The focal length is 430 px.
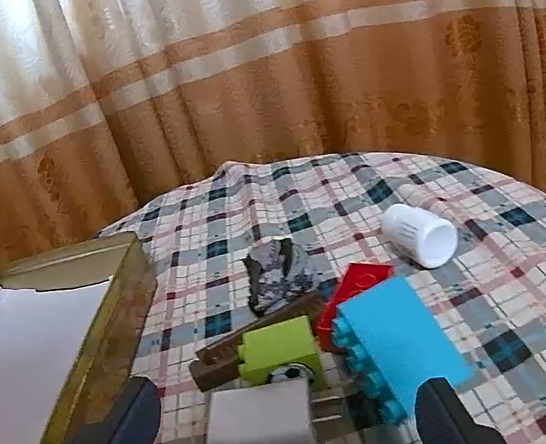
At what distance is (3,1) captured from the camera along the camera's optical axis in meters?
0.54

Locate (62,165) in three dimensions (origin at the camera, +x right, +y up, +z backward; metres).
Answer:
(-0.366, 0.105, -0.684)

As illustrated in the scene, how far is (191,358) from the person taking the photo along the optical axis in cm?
27.8

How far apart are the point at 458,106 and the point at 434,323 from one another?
0.69m

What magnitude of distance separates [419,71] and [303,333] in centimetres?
63.2

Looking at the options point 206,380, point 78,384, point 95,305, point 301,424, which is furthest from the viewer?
point 95,305

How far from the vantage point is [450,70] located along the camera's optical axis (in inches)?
28.63

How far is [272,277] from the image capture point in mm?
282

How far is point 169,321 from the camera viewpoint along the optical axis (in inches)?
12.68

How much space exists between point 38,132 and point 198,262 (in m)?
0.46

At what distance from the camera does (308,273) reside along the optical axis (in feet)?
0.94

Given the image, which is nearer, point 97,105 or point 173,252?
point 173,252

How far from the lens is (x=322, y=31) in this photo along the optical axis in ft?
2.03

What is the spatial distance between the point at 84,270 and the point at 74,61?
15.26 inches

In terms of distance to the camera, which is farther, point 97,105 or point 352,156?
point 97,105

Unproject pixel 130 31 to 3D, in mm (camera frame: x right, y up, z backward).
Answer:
(-219, 298, -594)

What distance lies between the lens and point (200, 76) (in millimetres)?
621

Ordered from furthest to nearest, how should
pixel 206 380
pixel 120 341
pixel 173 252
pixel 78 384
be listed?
pixel 173 252, pixel 120 341, pixel 206 380, pixel 78 384

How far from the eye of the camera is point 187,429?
0.23 meters

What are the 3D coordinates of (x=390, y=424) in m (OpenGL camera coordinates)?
(0.058, -0.099, -0.191)

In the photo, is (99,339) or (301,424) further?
(99,339)

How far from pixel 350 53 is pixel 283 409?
584 millimetres

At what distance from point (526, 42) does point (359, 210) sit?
0.54 meters
